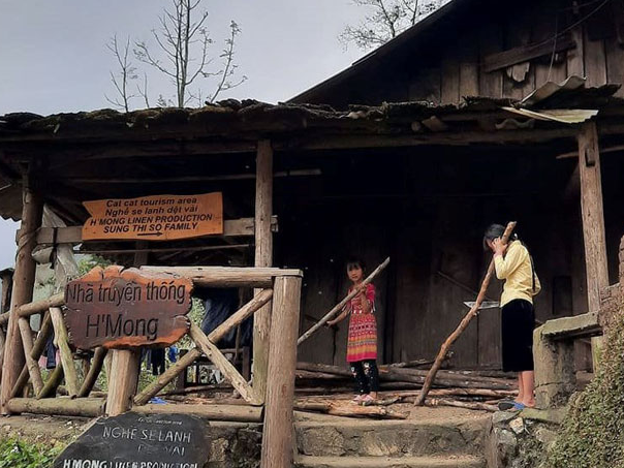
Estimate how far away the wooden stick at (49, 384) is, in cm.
686.7
